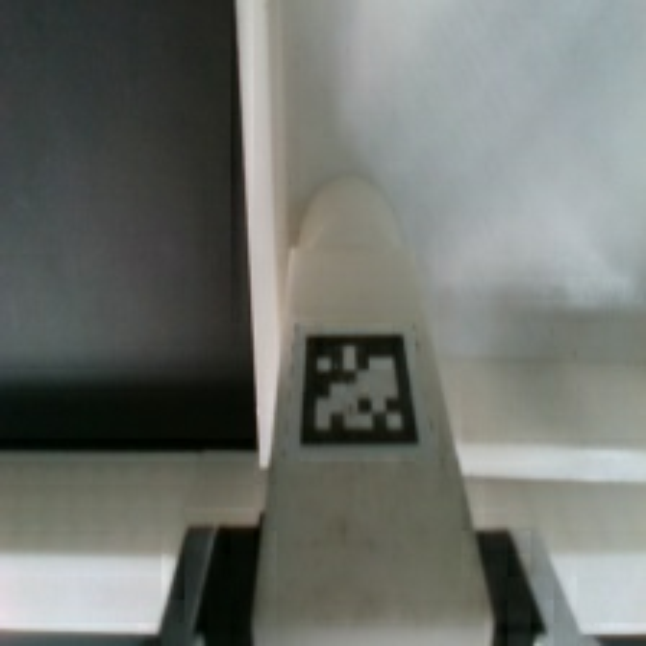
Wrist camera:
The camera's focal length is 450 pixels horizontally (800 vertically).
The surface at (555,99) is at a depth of 13 centimetres.
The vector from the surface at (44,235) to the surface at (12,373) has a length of 4 centimetres.
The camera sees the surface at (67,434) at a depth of 17 centimetres.
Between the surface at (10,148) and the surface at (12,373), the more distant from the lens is the surface at (12,373).
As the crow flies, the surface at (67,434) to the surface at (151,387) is 4 centimetres.
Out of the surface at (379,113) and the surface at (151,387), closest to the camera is the surface at (379,113).
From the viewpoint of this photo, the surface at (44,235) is 15 centimetres away.
